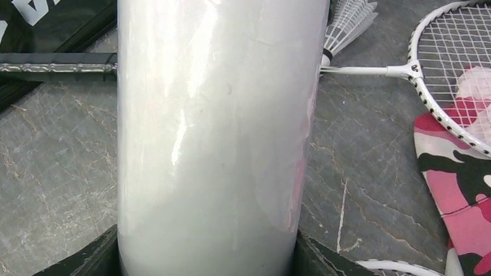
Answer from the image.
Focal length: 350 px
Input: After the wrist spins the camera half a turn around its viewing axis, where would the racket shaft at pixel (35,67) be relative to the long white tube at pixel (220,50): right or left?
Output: right
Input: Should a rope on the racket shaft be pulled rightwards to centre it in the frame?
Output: yes
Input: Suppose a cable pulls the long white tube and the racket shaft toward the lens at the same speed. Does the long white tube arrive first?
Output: yes
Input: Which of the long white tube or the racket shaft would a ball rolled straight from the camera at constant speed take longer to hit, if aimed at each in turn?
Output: the racket shaft
